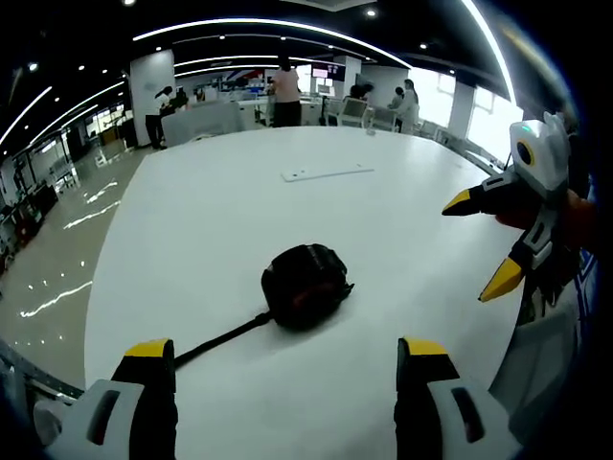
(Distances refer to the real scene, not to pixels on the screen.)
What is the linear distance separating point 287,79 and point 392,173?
2617mm

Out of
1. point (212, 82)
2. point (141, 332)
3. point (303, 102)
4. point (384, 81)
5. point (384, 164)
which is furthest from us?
point (212, 82)

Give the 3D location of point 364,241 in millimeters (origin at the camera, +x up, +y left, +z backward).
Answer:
(2, -118, -324)

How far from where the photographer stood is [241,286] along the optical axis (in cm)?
25.3

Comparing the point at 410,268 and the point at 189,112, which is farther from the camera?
the point at 189,112

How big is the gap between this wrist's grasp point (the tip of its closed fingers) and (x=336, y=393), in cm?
11.1

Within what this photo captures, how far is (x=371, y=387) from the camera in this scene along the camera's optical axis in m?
0.16

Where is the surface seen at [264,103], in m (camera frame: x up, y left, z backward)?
(2.289, 0.469, -2.718)

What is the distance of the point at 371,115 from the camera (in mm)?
2862

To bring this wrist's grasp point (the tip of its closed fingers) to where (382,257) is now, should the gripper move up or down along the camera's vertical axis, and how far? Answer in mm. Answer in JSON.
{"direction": "up", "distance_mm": 37}

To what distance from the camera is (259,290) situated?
25.0 centimetres

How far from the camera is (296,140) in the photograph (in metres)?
0.75

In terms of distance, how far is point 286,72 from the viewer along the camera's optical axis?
2.07m

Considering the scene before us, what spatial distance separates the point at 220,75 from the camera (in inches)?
157.45

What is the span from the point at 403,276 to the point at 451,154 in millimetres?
1567

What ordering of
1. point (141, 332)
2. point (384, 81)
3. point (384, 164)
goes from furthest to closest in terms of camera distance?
point (384, 81)
point (384, 164)
point (141, 332)

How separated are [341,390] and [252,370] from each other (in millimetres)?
94

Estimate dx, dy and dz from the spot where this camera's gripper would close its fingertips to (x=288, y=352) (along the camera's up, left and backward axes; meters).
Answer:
(-0.057, 0.009, -0.079)

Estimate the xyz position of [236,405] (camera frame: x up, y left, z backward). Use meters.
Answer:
(-0.160, 0.057, -0.147)

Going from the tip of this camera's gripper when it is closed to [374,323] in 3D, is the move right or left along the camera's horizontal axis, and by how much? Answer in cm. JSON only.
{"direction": "right", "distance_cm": 9.5}

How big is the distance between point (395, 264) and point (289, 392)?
0.24m

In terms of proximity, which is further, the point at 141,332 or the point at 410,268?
the point at 410,268

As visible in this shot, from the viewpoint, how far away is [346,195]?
43.1 cm

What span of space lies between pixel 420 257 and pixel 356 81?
4.51 meters

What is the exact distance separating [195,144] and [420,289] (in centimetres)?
92.4

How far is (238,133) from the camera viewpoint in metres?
0.83

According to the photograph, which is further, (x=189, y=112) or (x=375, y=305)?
(x=189, y=112)
